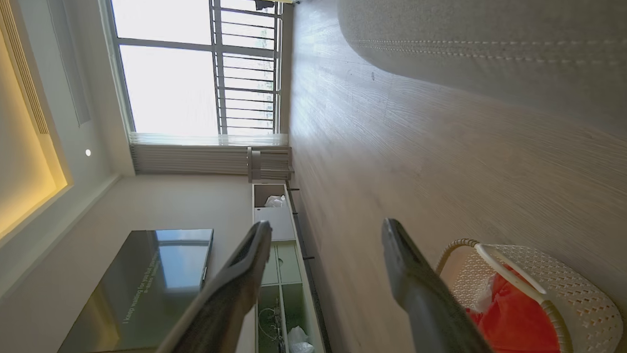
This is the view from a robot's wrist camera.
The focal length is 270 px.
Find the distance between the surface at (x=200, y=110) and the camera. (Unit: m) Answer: 3.513 m
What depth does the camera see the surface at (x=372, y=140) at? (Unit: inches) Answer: 42.9 in
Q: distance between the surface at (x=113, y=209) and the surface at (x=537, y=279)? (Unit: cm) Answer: 344.9 cm
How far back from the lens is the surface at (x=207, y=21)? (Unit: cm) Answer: 310.5 cm
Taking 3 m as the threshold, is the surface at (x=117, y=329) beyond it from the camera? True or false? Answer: false
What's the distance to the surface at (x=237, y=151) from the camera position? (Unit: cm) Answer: 347.7 cm
